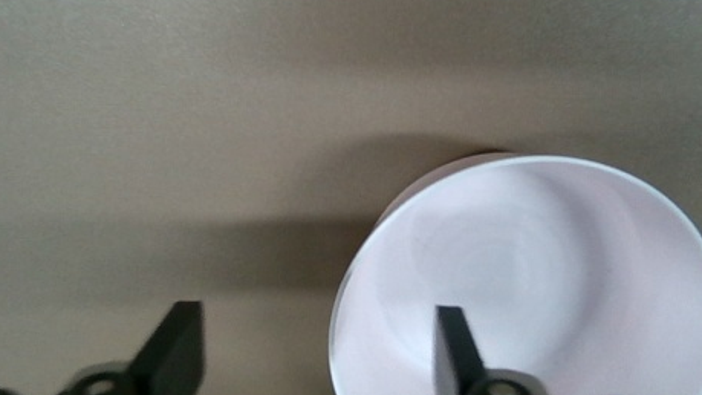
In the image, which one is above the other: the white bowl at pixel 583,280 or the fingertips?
The white bowl at pixel 583,280.

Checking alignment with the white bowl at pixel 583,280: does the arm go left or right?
Right.

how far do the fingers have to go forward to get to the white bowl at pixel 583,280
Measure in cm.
Roughly 5 centimeters.

